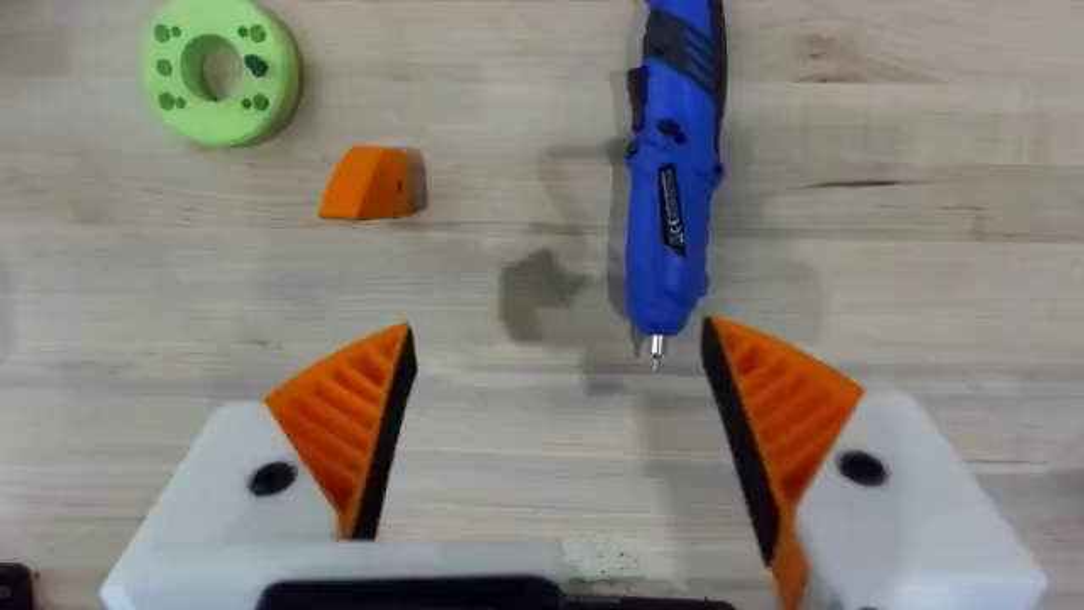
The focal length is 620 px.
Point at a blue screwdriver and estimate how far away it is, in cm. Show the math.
Pixel: (680, 75)
Edges: (631, 185), (719, 185)
Apparent size = 719 - 631 = 88 px
True size ≈ 4.9 cm
Depth = focal length × true size / apparent size = 620 × 4.9 / 88 = 34.5 cm
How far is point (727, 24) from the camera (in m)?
0.36
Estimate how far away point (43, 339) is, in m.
0.42
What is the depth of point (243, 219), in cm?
39.5
